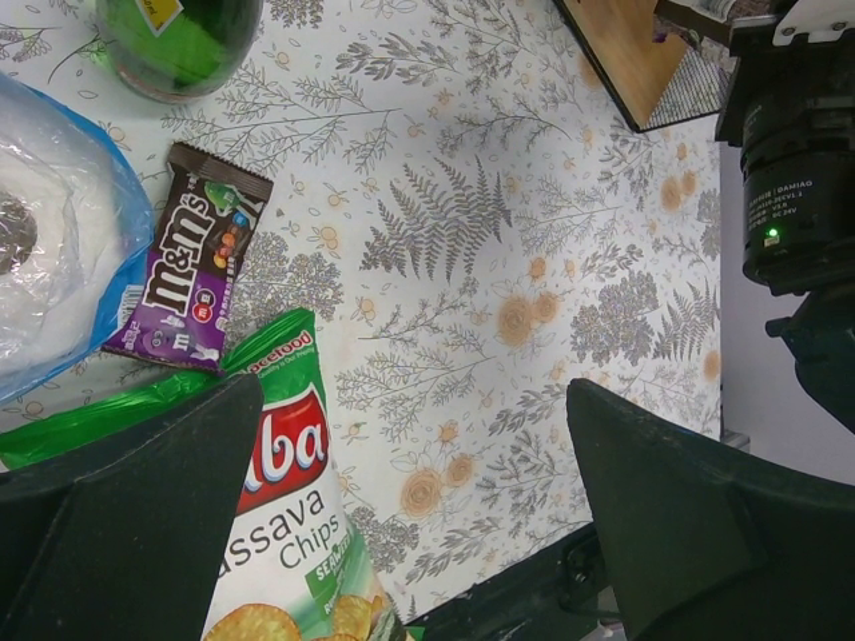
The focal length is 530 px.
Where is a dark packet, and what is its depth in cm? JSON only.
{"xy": [177, 323], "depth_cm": 28.7}
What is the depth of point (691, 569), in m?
0.083
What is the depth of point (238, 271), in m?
0.329
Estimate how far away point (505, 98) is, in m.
0.453
